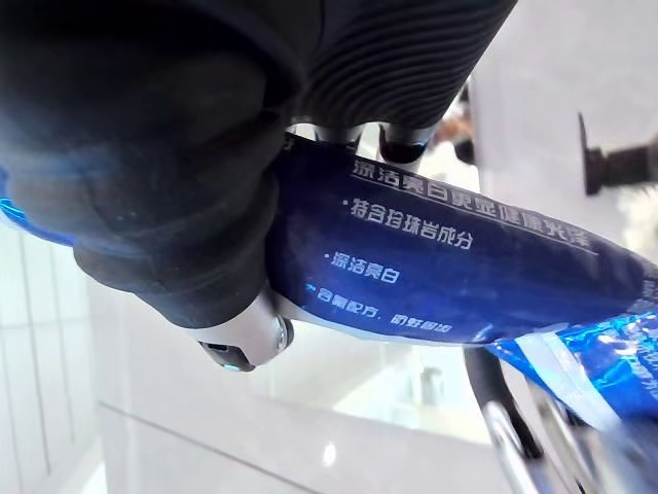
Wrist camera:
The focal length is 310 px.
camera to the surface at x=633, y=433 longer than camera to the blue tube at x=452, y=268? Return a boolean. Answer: true
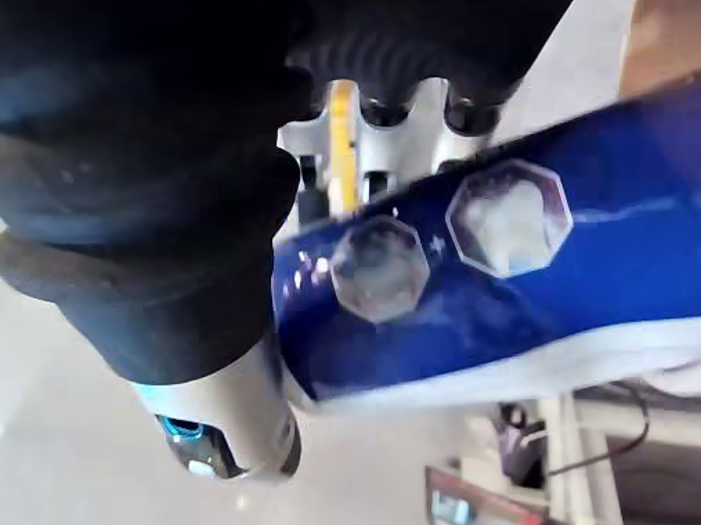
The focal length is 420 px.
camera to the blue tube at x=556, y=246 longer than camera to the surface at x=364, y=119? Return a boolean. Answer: false
